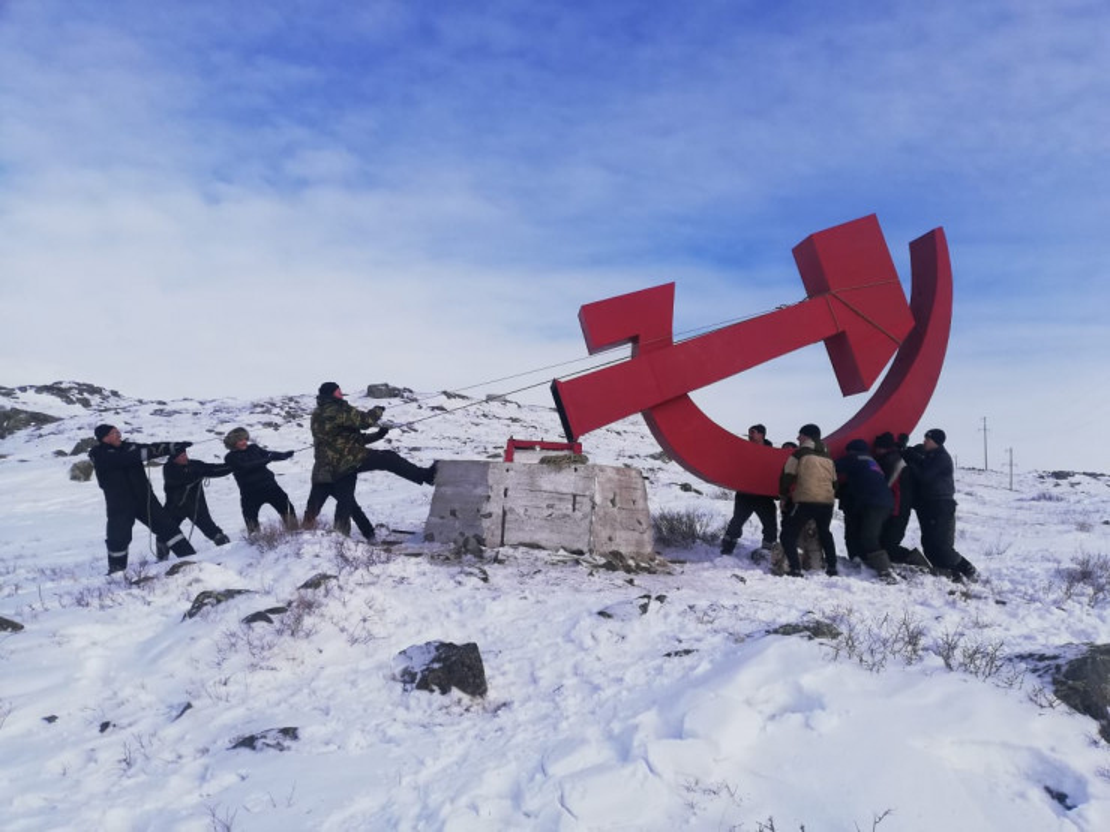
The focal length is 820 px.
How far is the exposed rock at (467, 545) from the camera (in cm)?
818.8
